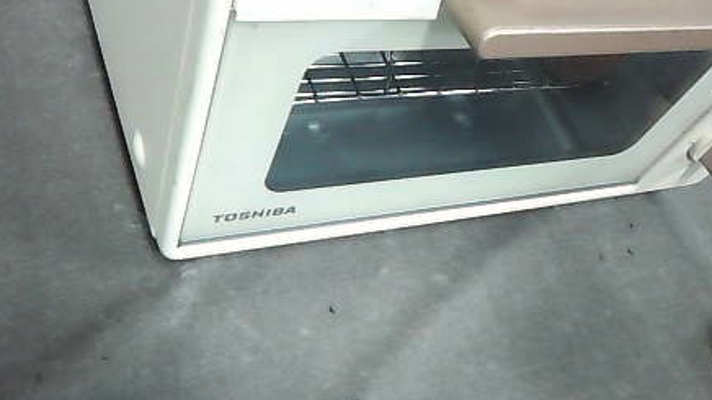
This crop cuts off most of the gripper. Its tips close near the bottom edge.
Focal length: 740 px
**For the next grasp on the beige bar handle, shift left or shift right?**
right

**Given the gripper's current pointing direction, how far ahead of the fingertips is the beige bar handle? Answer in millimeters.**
163

